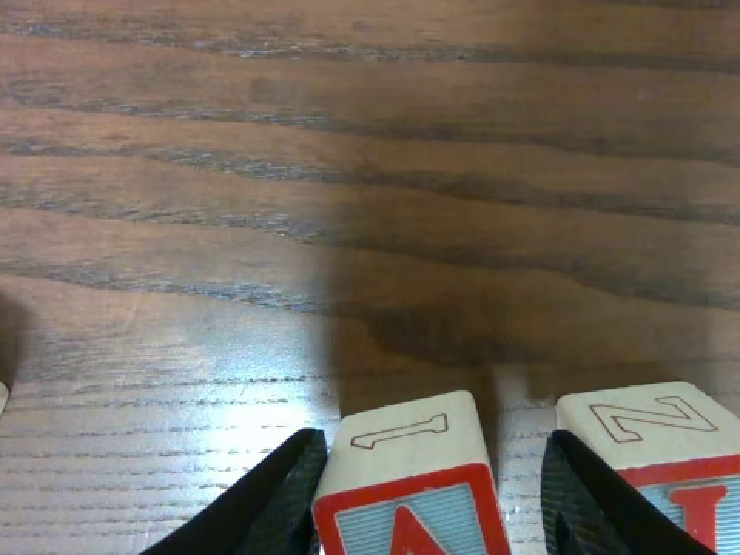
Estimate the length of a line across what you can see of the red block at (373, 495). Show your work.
Real size ≈ 2.9 cm
Opposite edges: (310, 510), (490, 470)
Apparent size = √((490 − 310)² + (510 − 470)²) = 184 px
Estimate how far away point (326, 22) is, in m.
0.095
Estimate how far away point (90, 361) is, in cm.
10.5
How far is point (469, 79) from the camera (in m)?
0.098
